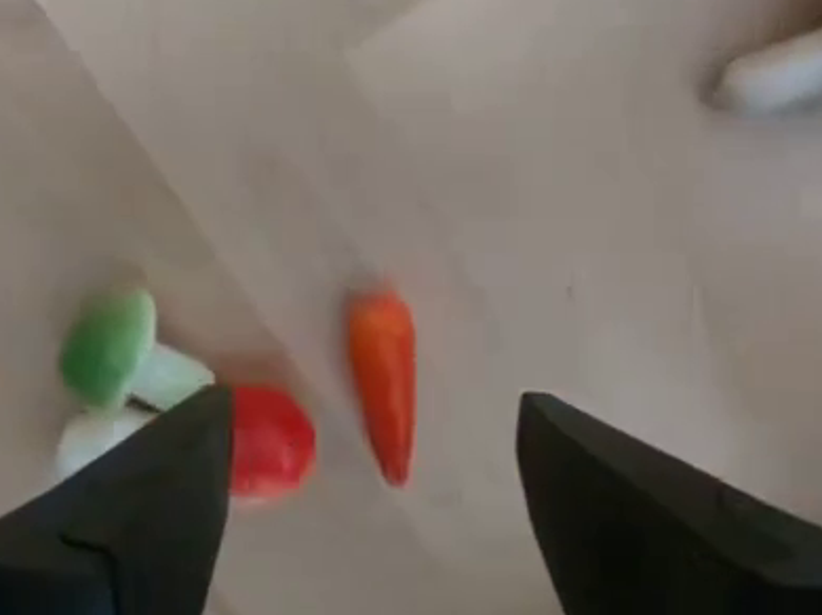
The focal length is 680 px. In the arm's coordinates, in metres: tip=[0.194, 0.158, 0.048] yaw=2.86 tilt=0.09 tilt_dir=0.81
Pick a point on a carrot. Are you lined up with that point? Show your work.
Carrot: pixel (380, 312)
Going straight down, the gripper lands at: (373, 275)
Gap right in the image ≈ 0.002 m
Gap up in the image ≈ -0.007 m
Image right, in the arm's axes = (cos(yaw), sin(yaw)) = (cos(2.86), sin(2.86)) = (-0.961, 0.278)
Image up, in the arm's axes = (-sin(yaw), cos(yaw)) = (-0.278, -0.961)
Move = gap right × image right + gap up × image up = 0.002 × (-0.961, 0.278) + (-0.007) × (-0.278, -0.961) = (0.000, 0.007) m
New position = tip + move = (0.194, 0.158) + (0.000, 0.007) = (0.194, 0.165) m
Distance to move = √(0.000² + 0.007²) = 0.007 m
Lined up (within 0.02 m)? 0.007 < 0.02, so yes
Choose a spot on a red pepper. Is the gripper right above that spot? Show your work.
Red pepper: pixel (270, 428)
Going straight down, the gripper lands at: (373, 275)
Gap right in the image ≈ -0.023 m
Gap up in the image ≈ -0.031 m
Image right, in the arm's axes = (cos(yaw), sin(yaw)) = (cos(2.86), sin(2.86)) = (-0.961, 0.278)
Image up, in the arm's axes = (-sin(yaw), cos(yaw)) = (-0.278, -0.961)
Move = gap right × image right + gap up × image up = -0.023 × (-0.961, 0.278) + (-0.031) × (-0.278, -0.961) = (0.031, 0.023) m
New position = tip + move = (0.194, 0.158) + (0.031, 0.023) = (0.225, 0.181) m
Distance to move = √(0.031² + 0.023²) = 0.039 m
Lined up (within 0.02 m)? 0.039 ≥ 0.02, so no
